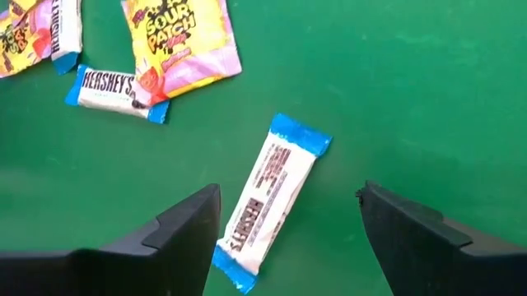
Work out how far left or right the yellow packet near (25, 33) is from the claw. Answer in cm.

Left by 22.8cm.

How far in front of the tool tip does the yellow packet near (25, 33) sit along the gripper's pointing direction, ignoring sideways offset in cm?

16.1cm.

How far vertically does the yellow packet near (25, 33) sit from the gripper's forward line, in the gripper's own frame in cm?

Up by 6.8cm.

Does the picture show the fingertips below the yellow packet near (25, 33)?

Yes.

